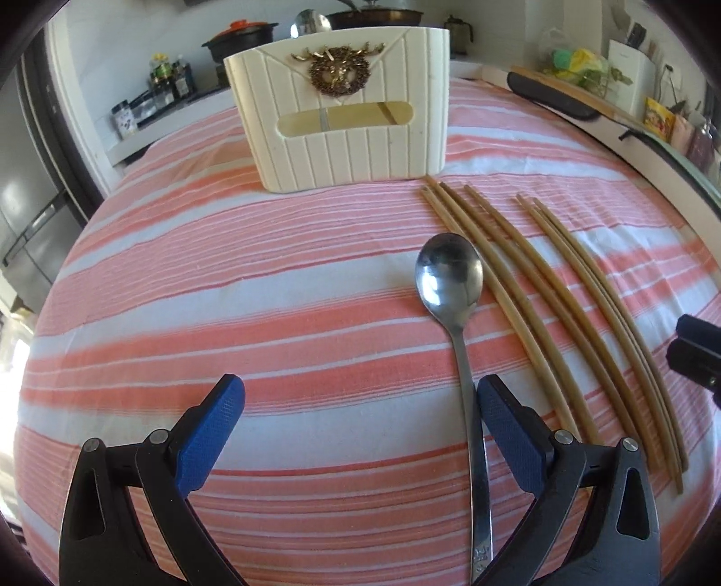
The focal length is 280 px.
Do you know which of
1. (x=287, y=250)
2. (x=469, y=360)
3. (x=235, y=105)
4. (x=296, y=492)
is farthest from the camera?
(x=235, y=105)

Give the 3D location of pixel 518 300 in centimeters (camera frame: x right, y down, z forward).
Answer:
(8.6, 0.1, 13.1)

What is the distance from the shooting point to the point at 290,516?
8.4 centimetres

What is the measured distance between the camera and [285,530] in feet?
0.26

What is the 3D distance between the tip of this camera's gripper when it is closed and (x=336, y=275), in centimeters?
5.4

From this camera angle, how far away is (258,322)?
140 mm

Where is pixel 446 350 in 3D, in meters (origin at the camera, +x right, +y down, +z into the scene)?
(0.041, 0.024, 0.121)

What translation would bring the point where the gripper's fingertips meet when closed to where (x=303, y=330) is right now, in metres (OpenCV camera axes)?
(-0.026, -0.019, 0.004)

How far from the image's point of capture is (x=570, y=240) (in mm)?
154

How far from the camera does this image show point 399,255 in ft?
0.52

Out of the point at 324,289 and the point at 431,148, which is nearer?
the point at 324,289

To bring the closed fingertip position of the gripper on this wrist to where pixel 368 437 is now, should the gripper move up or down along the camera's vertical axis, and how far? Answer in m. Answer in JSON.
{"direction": "down", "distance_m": 0.021}

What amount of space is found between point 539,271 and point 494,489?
0.409ft

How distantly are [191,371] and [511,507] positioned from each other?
0.16m

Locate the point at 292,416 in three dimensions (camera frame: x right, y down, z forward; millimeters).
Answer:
(-28, 51, 110)

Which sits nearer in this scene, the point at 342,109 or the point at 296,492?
the point at 296,492

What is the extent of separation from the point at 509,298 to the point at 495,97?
512 mm

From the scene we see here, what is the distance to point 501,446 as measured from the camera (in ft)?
0.26

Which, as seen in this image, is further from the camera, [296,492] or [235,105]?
[235,105]

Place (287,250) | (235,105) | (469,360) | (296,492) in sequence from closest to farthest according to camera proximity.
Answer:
(296,492) < (469,360) < (287,250) < (235,105)

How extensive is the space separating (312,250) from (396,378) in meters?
0.09

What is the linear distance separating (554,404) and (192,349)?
0.19 meters

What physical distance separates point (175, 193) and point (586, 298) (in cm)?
38.2

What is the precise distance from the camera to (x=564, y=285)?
5.13 inches

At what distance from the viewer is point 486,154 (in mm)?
230

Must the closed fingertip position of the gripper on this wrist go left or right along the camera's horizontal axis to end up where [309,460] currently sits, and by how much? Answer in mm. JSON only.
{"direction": "left", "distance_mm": 19}

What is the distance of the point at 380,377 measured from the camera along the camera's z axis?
11.7cm
